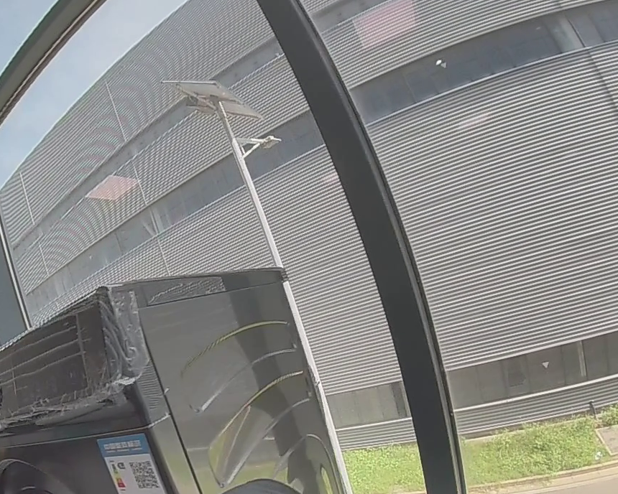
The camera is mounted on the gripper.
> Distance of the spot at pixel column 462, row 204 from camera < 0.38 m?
no
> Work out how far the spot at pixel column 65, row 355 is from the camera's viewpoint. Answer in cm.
Close to 27.9 cm.
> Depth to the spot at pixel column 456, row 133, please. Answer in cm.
The spot at pixel column 456, row 133 sits about 79.2 cm away.
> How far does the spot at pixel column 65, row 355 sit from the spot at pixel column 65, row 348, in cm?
It's about 0.7 cm.
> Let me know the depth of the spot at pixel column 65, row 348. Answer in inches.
Around 11.0 in.
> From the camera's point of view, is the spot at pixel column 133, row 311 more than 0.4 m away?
no
